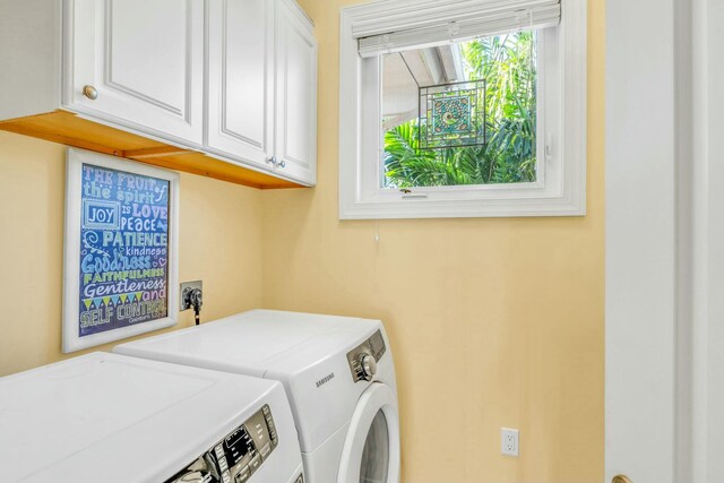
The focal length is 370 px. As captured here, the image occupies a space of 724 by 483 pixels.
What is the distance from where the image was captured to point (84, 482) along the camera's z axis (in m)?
0.46

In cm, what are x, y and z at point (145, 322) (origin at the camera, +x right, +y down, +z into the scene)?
(-73, 27, 124)

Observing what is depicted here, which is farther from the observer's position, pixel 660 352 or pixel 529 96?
pixel 529 96

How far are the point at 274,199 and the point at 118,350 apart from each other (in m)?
1.01

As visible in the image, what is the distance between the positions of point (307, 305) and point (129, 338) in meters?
0.77

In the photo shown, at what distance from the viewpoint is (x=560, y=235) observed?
56.9 inches

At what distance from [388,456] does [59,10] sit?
4.95 feet

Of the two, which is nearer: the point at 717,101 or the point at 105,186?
the point at 717,101

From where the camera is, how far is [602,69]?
54.7 inches

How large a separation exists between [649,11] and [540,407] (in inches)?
56.3

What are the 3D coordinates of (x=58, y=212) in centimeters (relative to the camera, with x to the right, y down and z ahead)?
(-83, -8, 101)

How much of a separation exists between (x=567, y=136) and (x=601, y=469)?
127cm

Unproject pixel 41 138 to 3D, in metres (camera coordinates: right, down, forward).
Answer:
(-0.83, -0.27, 0.96)

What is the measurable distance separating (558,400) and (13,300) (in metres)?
1.79

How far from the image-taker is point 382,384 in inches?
47.4

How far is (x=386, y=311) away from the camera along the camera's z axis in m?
1.66

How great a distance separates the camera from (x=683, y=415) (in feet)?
1.29

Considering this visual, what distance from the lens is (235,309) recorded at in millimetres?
1693

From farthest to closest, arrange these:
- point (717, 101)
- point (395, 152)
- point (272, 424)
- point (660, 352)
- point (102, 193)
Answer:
point (395, 152), point (102, 193), point (272, 424), point (660, 352), point (717, 101)

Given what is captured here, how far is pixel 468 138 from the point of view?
5.43 ft

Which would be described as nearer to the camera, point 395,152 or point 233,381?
point 233,381

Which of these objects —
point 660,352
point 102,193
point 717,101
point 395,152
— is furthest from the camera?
point 395,152

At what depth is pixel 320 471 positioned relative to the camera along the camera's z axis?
816 mm
